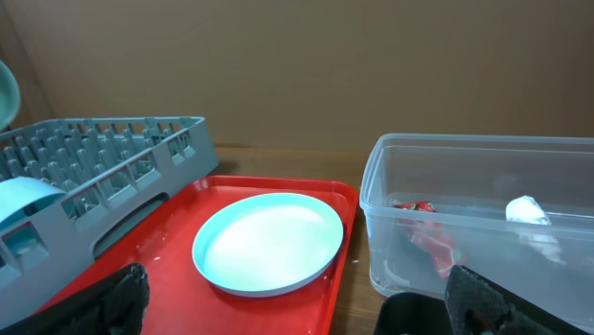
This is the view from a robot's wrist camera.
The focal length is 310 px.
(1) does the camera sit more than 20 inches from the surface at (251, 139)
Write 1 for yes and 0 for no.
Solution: 1
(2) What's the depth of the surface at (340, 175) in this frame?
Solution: 21.4 inches
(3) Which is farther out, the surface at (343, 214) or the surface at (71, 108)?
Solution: the surface at (71, 108)
